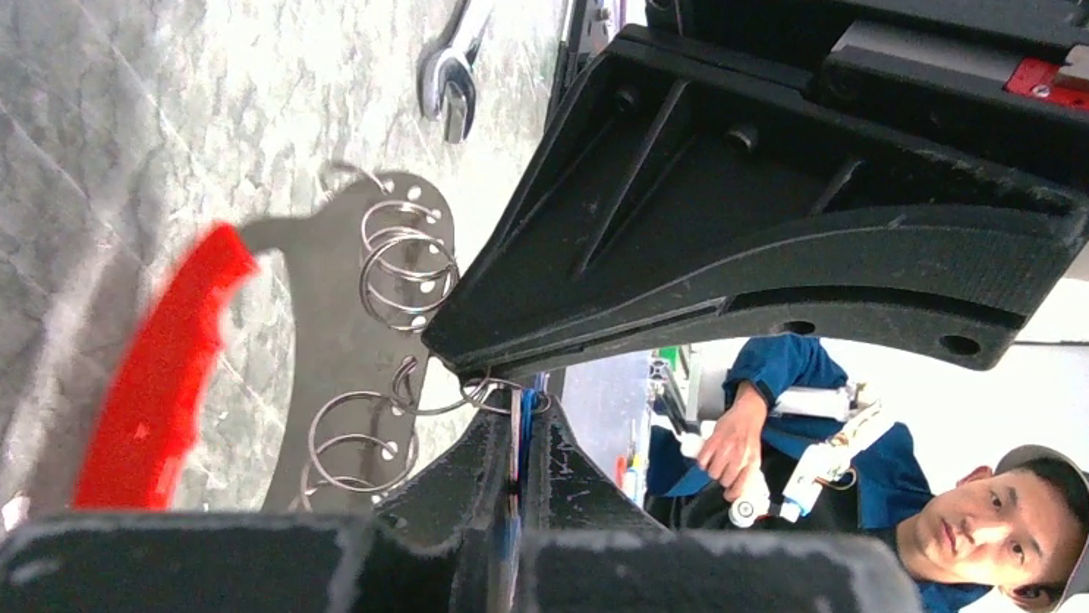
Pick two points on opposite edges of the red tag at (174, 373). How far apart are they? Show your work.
Actual size ≈ 2.4 cm
Endpoints: (124, 356), (207, 385)
Apparent size = √((207 - 124)² + (385 - 356)²) = 88 px
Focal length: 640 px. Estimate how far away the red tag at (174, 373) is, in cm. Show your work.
Depth = focal length × actual size / apparent size = 640 × 2.4 / 88 = 17.5 cm
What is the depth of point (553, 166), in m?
0.145
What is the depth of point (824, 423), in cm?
115.4
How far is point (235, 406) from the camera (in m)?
0.206
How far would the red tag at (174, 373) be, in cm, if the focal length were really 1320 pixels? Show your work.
Depth = focal length × actual size / apparent size = 1320 × 2.4 / 88 = 36.0 cm
